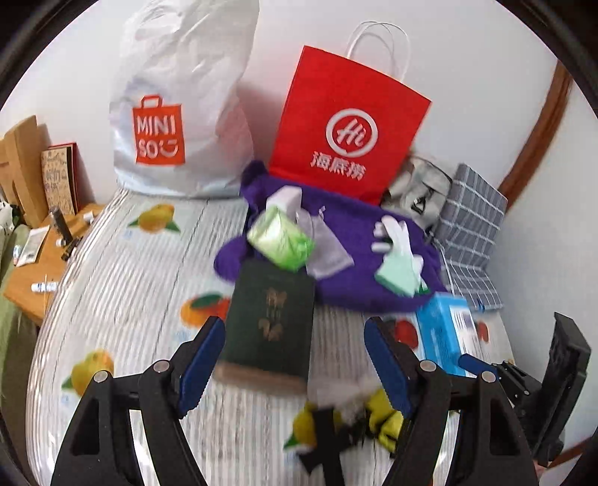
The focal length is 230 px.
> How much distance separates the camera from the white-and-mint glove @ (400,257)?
It's 34.1 centimeters away.
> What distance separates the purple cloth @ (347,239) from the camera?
It's roughly 38.5 centimeters from the lens.
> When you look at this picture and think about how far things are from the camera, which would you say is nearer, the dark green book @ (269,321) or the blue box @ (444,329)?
The dark green book is in front.
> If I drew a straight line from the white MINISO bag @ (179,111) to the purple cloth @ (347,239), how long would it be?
Somewhere around 32.1 centimeters.
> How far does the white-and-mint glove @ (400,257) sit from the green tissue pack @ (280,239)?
About 19.8 centimeters.
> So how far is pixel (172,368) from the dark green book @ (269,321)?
~12.7 centimeters
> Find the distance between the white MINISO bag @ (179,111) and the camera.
Roughly 20.4 centimeters from the viewpoint.
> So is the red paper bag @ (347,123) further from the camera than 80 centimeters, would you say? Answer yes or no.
no
